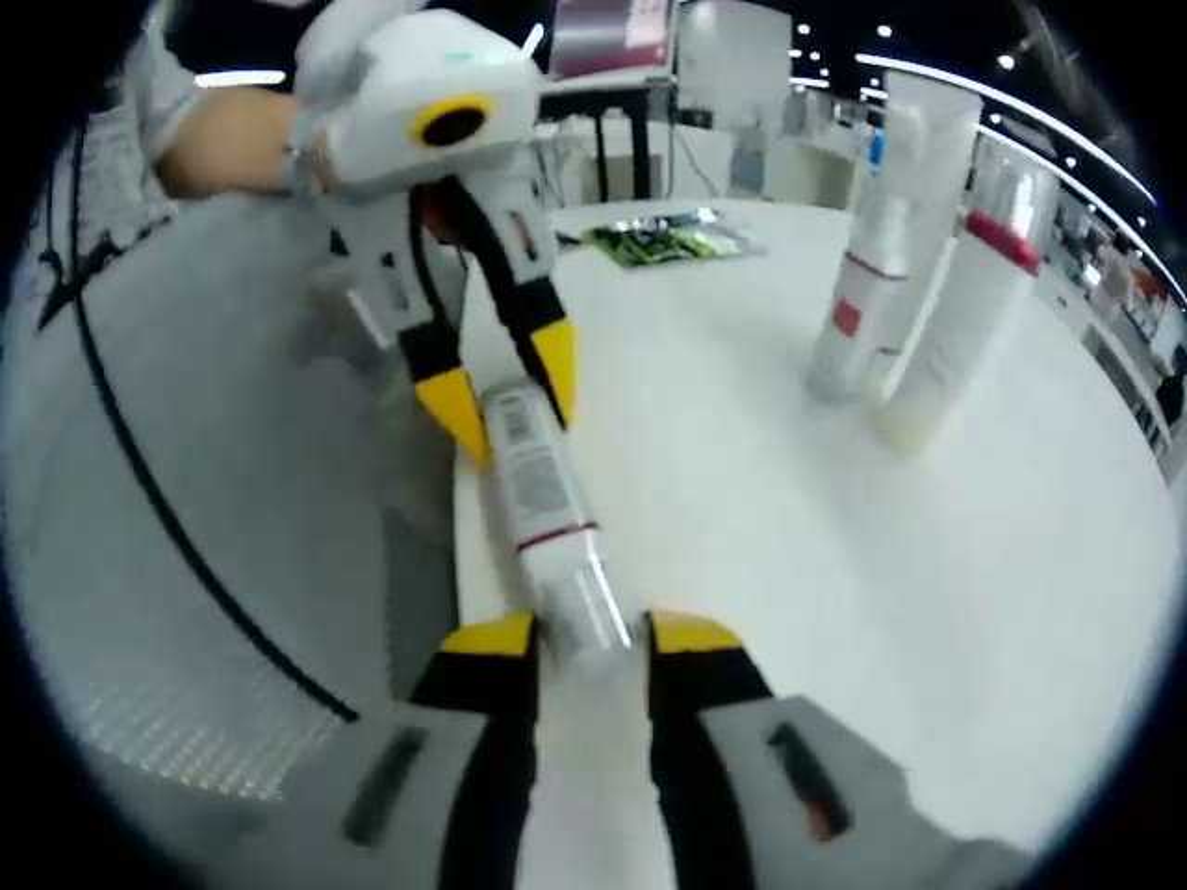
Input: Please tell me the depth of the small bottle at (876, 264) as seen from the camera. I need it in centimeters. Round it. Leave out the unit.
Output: 12
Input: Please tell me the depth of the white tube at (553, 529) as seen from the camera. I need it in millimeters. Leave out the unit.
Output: 115
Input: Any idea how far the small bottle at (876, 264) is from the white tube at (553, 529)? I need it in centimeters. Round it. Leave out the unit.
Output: 17
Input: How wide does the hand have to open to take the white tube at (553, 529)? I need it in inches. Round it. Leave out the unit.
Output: 1
